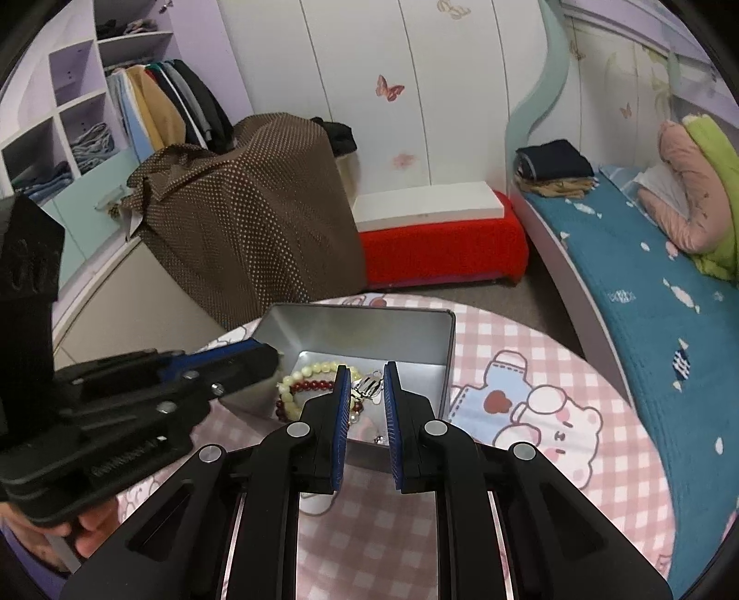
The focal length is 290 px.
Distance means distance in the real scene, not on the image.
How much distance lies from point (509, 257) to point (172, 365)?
47.83 inches

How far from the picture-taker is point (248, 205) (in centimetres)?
58.7

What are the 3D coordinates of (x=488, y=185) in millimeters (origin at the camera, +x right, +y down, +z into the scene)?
(567, -557, 1139)

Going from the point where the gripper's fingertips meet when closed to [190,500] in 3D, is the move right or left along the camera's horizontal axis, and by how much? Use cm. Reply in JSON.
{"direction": "left", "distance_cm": 4.3}

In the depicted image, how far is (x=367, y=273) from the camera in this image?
1.22 meters

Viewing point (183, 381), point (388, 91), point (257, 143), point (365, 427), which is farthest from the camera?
point (388, 91)

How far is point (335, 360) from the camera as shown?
0.822 ft

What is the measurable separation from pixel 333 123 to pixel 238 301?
0.77 meters

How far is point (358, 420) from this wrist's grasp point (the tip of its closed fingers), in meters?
0.09

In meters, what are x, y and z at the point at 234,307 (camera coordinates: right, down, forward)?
(-0.432, -0.001, 0.885)

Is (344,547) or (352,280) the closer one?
(344,547)

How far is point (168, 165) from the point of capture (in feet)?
2.36

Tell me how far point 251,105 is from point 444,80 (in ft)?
2.84

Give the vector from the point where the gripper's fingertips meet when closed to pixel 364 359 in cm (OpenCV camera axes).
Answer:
(-0.2, 0.9, 11.6)

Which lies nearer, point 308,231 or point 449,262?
point 308,231

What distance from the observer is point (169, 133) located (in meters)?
0.71

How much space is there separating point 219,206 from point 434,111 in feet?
3.21

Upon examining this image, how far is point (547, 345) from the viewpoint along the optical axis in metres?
0.21

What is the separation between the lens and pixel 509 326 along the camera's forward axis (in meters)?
0.23

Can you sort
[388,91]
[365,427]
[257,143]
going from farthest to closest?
[388,91] → [257,143] → [365,427]

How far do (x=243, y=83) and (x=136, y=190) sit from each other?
73.5 centimetres

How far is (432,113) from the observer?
3.303 ft

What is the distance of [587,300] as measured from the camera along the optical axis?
58.9 cm

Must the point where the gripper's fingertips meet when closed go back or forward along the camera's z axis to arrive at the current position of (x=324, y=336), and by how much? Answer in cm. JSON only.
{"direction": "forward", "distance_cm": 10.7}

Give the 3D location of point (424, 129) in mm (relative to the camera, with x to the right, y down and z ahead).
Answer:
(265, -788, 1067)

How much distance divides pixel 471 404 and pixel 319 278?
664 mm

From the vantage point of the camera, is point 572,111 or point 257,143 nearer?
point 257,143
